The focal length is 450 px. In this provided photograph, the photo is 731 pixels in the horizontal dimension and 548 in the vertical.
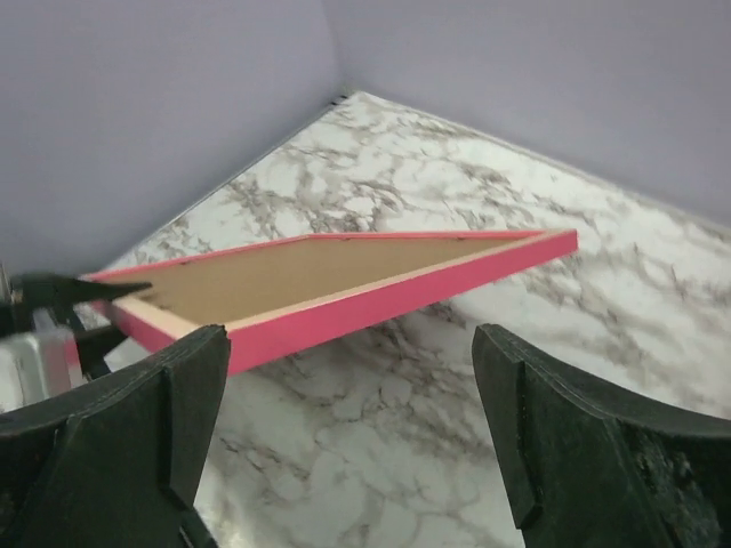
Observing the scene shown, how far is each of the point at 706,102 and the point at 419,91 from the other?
0.481 metres

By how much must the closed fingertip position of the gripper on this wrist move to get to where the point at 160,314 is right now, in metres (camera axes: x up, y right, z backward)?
(-0.002, -0.114, -0.109)

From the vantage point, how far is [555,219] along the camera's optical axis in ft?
2.158

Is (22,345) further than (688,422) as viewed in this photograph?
Yes

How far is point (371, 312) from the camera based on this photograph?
24.2 centimetres

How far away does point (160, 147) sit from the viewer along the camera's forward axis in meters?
0.797

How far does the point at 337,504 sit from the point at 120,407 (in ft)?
1.490

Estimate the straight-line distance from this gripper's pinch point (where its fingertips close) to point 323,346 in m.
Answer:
0.464

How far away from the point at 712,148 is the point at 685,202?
0.090 m

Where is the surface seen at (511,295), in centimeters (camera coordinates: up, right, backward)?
(-2.5, 18.9, -59.5)

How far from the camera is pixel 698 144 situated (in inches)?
22.03

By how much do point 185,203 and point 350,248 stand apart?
53.7 cm

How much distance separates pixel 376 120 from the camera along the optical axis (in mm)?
898

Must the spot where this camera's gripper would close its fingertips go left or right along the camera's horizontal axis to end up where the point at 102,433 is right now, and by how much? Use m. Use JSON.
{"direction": "left", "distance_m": 0.041}

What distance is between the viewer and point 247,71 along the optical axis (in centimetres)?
84.5

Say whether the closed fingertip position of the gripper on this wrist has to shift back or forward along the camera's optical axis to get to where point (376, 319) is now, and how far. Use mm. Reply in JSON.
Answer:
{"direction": "forward", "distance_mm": 95}

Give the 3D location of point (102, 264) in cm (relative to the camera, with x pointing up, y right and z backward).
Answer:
(2.2, -49.3, -82.2)

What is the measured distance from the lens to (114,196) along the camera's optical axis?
0.781m

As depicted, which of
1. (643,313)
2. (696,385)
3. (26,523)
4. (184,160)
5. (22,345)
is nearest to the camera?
(26,523)

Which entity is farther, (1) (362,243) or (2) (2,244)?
(2) (2,244)

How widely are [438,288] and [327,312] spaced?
8.1 centimetres

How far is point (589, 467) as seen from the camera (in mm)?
74

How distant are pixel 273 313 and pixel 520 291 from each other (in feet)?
1.492

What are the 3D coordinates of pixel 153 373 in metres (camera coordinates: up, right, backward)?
(-0.022, -0.048, -0.099)

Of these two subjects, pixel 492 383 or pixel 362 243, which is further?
pixel 362 243

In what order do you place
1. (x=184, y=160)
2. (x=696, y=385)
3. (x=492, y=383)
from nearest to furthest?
(x=492, y=383) < (x=696, y=385) < (x=184, y=160)

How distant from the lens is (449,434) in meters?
0.503
